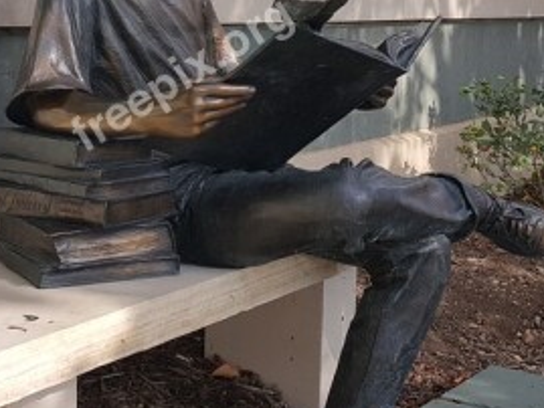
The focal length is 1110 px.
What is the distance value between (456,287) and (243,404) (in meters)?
1.97

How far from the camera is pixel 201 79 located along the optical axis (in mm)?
3100

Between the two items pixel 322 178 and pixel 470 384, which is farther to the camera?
pixel 470 384

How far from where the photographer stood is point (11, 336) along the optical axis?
2.34 metres

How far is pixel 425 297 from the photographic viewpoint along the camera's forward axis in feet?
10.1

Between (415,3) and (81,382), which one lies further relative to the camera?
(415,3)

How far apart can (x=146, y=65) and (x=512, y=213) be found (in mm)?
1092

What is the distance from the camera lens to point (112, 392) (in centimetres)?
343

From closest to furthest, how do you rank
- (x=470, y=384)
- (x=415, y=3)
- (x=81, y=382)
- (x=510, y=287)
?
1. (x=81, y=382)
2. (x=470, y=384)
3. (x=510, y=287)
4. (x=415, y=3)

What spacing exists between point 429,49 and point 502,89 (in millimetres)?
495

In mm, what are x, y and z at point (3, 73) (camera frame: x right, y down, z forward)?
(-914, -443, 3731)

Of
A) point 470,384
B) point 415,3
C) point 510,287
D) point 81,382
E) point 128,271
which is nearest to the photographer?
point 128,271

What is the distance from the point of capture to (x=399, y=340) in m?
3.09

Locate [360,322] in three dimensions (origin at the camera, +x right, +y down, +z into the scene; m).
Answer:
(0.24, 0.32, 3.10)

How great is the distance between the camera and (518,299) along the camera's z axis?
17.2ft

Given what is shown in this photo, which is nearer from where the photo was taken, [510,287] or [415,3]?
[510,287]

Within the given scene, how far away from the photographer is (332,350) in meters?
3.68

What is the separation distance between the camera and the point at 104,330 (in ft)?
8.16

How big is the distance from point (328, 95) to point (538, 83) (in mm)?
5694

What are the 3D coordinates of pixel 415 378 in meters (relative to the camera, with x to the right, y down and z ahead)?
(0.55, 0.67, 4.32)

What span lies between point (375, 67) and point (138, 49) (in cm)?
66

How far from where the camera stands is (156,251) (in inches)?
114

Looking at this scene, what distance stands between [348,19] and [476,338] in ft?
6.18
